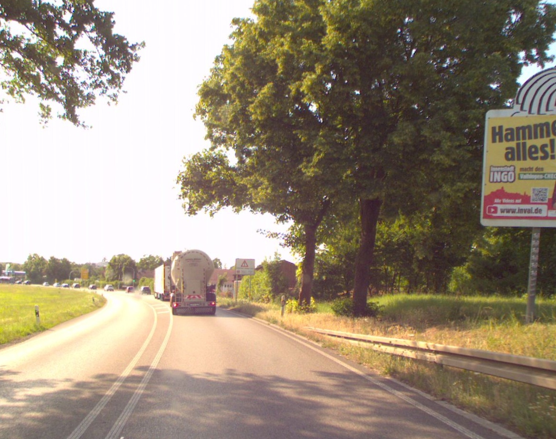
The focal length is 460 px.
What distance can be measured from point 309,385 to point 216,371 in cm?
191

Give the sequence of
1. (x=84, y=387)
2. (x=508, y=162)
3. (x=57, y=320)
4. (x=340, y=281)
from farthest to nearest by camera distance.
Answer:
(x=340, y=281)
(x=57, y=320)
(x=508, y=162)
(x=84, y=387)

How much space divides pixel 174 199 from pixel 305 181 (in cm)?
655

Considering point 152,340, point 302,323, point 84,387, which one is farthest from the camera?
point 302,323

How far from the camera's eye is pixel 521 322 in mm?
11306

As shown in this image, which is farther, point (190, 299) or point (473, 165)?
point (190, 299)

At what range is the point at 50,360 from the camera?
9.17 m

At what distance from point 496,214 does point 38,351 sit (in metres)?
11.7

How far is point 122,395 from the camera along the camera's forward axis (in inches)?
242

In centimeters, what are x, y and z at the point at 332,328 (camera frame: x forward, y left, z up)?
(1371, -152, -320)

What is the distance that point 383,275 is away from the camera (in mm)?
32875

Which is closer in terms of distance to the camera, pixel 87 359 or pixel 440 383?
pixel 440 383

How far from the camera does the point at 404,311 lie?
17.2 meters

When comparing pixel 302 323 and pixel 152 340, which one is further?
pixel 302 323

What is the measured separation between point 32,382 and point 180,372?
2.52m

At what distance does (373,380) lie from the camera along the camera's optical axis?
7529 millimetres

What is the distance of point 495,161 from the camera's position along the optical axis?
12205 millimetres

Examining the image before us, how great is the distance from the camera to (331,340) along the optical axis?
12.1m

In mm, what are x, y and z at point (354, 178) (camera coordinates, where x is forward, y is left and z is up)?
(14603, -2149, 1131)

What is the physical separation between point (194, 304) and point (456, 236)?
45.7 ft

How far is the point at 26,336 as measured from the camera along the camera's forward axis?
1494 centimetres

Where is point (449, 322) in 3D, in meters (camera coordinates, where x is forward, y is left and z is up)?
(12.41, -4.32, -2.67)

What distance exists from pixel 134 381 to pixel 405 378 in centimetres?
443
